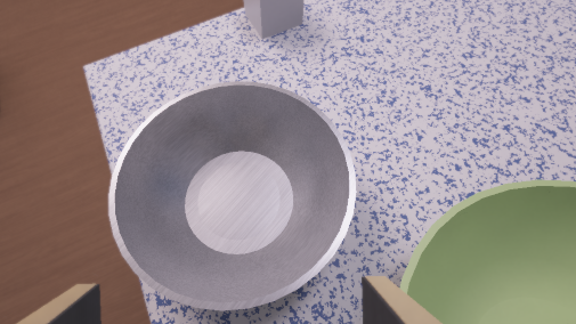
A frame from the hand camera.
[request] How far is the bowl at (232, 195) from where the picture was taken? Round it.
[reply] 7in
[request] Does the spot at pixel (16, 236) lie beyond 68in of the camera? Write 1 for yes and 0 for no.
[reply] 0
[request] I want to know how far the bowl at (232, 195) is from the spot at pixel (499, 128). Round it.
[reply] 7in
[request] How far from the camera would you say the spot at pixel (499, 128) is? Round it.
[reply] 9in
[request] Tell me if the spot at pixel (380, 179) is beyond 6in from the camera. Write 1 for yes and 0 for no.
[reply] 1
